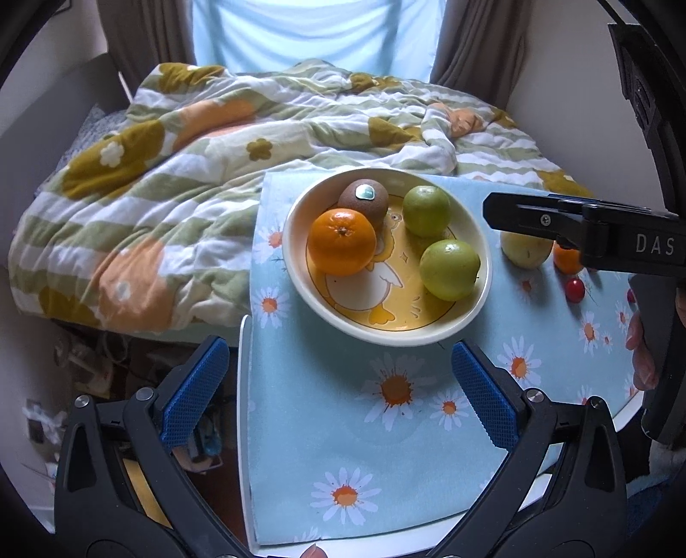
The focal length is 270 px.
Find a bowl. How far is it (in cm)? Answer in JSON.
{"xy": [382, 304], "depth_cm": 22.8}
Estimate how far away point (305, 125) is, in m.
0.629
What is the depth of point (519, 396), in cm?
6.3
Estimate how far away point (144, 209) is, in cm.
49.1
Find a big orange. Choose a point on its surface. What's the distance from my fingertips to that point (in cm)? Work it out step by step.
Where the fingertips would meet: pixel (339, 331), depth ≈ 13.1 cm
Big orange: pixel (341, 241), depth ≈ 20.5 cm
Forward = object depth − fingertip depth = 20.5 − 13.1 = 7.4 cm
Right of the fingertips ≈ 0.1 cm
Down from the fingertips ≈ -5.1 cm
Distance = √(forward² + right² + down²) = √(7.4² + 0.1² + (-5.1)²) = 9.0 cm
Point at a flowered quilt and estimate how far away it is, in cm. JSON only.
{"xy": [136, 237], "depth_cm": 47.4}
